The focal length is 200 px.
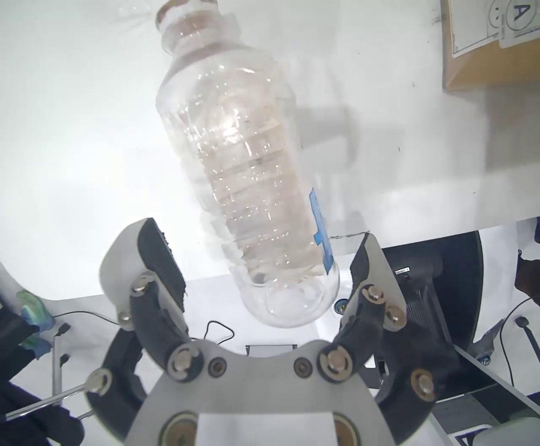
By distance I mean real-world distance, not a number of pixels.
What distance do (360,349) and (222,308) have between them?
1.05m

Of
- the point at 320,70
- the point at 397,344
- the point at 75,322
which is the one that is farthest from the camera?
the point at 75,322

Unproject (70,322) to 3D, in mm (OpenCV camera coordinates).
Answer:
(-1139, 566, 1108)

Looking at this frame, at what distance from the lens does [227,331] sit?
1.07 meters

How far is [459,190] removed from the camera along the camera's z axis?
0.461 feet

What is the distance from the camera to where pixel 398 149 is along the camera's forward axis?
13.2 cm

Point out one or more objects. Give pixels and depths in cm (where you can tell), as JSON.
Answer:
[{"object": "clear bottle", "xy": [237, 169]}, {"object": "desk", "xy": [75, 127], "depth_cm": 13.6}]

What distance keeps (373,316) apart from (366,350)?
0.046ft

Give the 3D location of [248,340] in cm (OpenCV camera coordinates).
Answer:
(-7.7, 61.1, 106.3)

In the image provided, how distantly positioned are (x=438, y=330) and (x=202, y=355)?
77.5 cm

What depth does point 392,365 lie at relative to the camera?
69 mm

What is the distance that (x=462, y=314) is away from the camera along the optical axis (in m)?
0.55

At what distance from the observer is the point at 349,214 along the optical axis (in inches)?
6.00

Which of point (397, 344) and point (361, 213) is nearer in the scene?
point (397, 344)

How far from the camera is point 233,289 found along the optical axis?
3.231 feet

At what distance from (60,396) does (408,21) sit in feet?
4.96

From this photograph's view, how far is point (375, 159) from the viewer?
0.446ft

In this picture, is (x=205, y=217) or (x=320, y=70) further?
(x=205, y=217)
